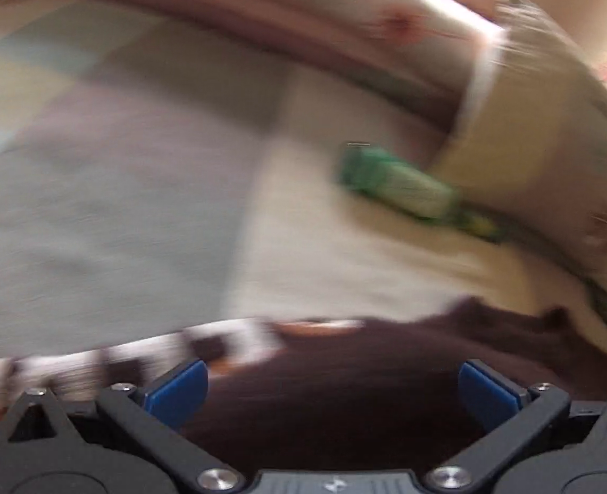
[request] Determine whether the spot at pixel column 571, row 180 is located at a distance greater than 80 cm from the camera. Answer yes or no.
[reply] no
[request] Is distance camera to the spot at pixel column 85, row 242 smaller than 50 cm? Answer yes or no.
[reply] yes
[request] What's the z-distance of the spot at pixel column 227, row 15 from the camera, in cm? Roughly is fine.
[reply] ~55 cm
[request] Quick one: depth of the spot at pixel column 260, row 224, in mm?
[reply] ~314 mm
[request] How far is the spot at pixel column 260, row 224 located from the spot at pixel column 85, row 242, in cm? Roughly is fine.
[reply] ~14 cm
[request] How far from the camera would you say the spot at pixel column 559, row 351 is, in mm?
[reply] ~343 mm
